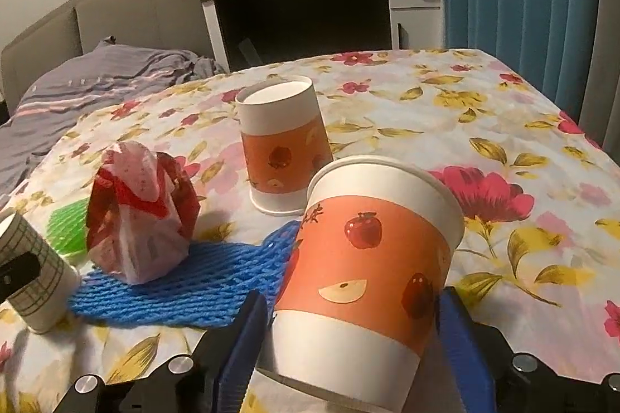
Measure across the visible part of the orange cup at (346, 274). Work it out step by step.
True span ≈ 5.1 cm
Edges: (291, 257), (434, 303)
Span in pixels = √((434 - 291)² + (303 - 257)²) = 150 px
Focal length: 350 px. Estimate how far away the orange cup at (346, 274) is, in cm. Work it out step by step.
Depth = focal length · true span / span in pixels = 350 · 5.1 / 150 = 11.9 cm
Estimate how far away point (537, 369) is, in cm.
6.8
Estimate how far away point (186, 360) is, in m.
0.072
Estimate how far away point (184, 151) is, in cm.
33.9
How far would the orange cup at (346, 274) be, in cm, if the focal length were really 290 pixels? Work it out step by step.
Depth = focal length · true span / span in pixels = 290 · 5.1 / 150 = 9.9 cm
